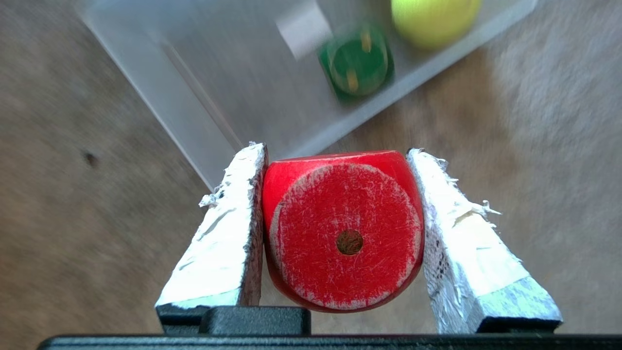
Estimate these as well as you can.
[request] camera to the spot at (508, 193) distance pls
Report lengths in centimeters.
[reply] 32 centimeters
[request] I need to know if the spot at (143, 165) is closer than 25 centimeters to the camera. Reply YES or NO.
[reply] NO
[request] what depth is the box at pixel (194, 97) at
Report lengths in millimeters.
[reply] 310 millimeters
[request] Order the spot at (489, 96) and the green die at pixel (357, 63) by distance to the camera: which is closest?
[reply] the green die at pixel (357, 63)
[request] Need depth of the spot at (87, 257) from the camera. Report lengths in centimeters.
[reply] 34 centimeters
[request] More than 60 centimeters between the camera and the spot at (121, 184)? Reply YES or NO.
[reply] NO
